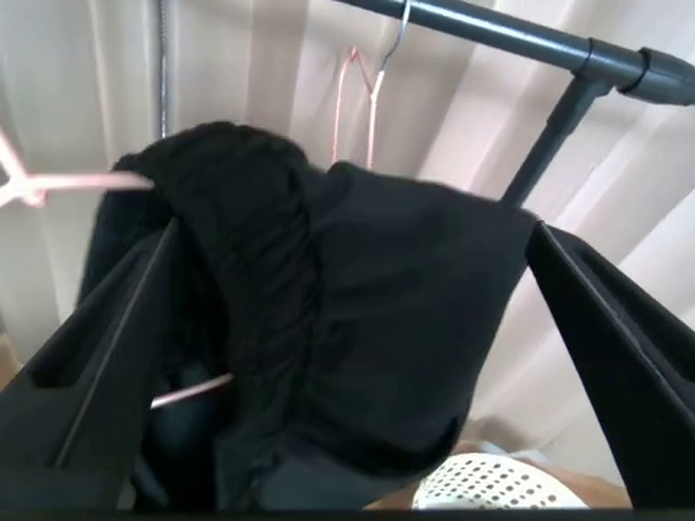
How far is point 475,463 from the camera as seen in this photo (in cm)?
111.3

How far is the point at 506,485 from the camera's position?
111.4 cm

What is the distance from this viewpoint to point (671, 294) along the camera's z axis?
33.21 inches

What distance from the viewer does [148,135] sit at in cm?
68.3

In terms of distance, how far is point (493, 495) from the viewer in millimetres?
1113
